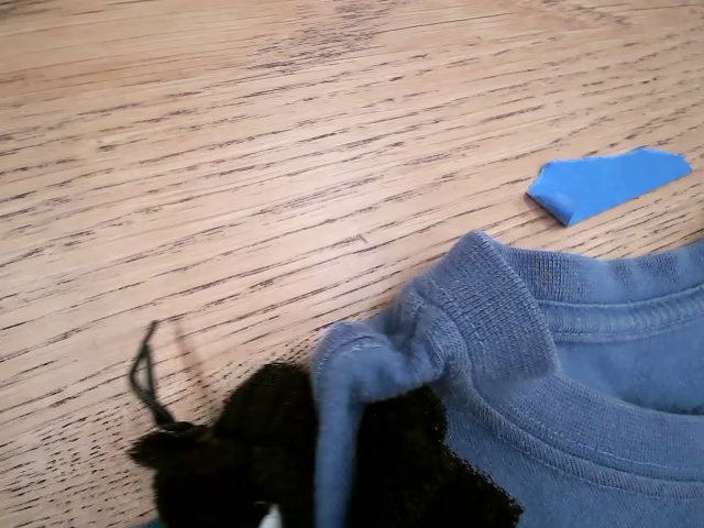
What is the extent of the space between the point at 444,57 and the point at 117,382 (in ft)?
0.386

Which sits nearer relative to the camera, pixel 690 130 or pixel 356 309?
pixel 356 309

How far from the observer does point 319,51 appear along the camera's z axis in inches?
4.09

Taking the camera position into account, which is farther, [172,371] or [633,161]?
[633,161]

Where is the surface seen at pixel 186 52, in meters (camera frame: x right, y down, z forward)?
(-0.041, -0.052, 0.096)

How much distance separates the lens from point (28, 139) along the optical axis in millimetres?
83

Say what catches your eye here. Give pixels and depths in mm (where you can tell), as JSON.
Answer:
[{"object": "T-shirt", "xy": [572, 386]}, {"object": "small blue scrap", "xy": [606, 183], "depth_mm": 114}]

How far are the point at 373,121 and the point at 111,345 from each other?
81 millimetres

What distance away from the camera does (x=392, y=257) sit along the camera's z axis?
0.312ft

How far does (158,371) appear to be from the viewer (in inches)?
3.09

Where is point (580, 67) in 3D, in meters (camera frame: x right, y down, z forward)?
(0.074, -0.062, 0.123)

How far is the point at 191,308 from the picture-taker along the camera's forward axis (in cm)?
8.2

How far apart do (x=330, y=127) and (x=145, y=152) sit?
0.044 m

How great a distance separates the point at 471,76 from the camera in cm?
11.3

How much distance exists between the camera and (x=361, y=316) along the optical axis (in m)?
0.090

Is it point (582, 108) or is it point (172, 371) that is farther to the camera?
point (582, 108)

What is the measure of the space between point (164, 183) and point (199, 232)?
14mm

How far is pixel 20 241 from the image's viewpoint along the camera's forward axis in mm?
78
